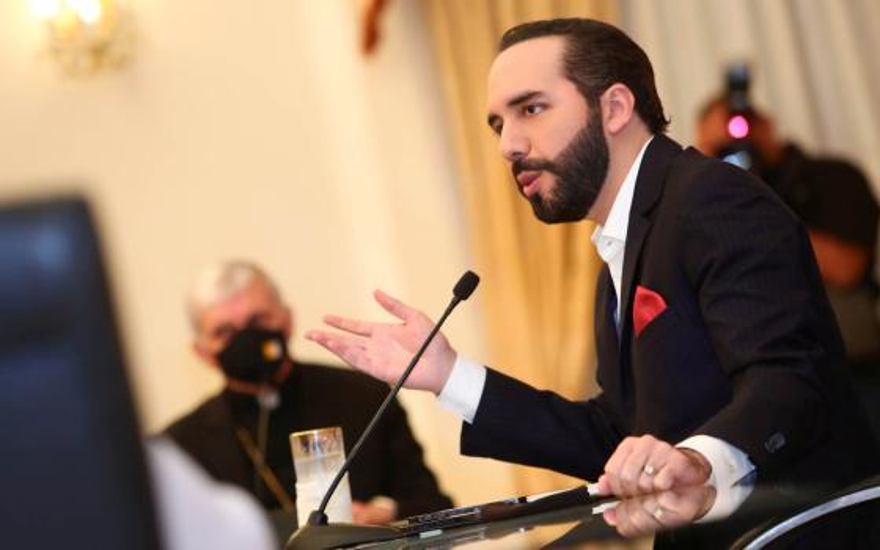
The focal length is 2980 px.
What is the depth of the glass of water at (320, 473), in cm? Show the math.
Endpoints: (321, 428), (330, 522)
True span ≈ 16.8 cm
Span in pixels = √((330 - 321)² + (522 - 428)²) = 94 px
Distance = focal length · true span / span in pixels = 2980 · 16.8 / 94 = 532.6 cm
